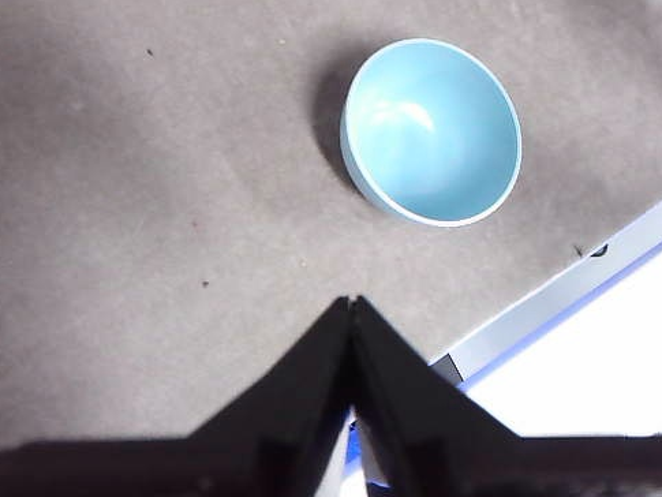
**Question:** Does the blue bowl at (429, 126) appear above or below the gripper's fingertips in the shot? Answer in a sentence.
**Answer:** In the shot, the blue bowl at (429, 126) is above the gripper's fingertips.

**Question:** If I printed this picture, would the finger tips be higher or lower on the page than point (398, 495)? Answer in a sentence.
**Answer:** The finger tips are higher in the picture.

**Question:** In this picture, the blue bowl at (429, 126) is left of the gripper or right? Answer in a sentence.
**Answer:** I'm going with right.

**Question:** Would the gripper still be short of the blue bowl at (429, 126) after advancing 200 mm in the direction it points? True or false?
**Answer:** true

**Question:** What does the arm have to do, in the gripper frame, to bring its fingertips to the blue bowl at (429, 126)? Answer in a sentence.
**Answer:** It's 54 mm to the right, 36 mm down and 313 mm forward.

